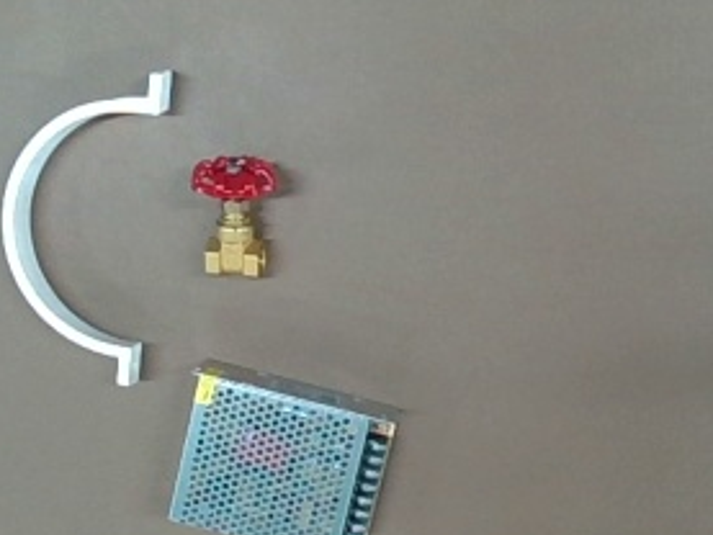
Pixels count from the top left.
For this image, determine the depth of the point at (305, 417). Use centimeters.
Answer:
62.0 cm.
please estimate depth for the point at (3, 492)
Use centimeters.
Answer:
68.7 cm.
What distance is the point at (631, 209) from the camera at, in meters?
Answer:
0.620 m.
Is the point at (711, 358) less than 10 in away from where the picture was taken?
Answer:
No.
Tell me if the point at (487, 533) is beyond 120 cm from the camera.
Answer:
No.
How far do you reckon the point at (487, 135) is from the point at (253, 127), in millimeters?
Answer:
147 mm.
